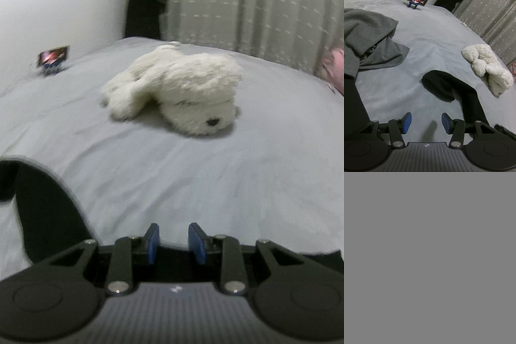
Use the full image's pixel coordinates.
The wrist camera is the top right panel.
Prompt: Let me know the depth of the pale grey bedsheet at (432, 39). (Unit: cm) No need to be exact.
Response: roughly 34 cm

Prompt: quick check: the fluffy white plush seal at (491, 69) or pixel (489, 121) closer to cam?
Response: pixel (489, 121)

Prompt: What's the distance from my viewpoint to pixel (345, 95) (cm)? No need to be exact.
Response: roughly 11 cm

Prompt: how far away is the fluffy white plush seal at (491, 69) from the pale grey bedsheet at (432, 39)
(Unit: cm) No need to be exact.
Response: roughly 25 cm

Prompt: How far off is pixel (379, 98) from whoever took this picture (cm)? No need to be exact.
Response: roughly 15 cm

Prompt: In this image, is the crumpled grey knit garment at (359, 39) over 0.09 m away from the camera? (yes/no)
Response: yes

